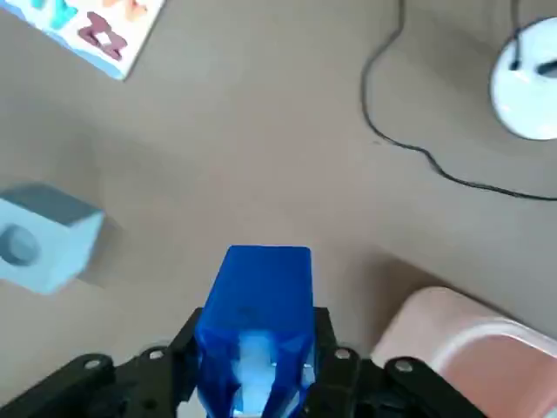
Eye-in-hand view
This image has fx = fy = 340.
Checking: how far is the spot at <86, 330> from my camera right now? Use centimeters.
~49 centimeters
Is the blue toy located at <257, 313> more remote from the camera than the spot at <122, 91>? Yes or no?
No
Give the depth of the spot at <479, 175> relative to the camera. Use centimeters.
~44 centimeters
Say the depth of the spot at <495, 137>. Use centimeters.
~43 centimeters
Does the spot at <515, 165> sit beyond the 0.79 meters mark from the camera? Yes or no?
No
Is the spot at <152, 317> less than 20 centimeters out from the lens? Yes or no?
No
